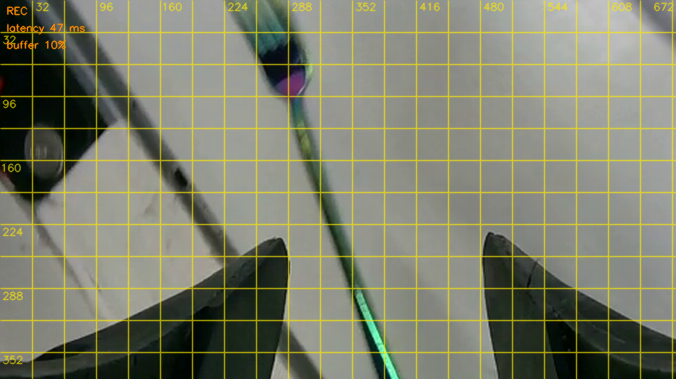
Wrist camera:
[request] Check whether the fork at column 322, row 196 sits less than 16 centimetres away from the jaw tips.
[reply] yes
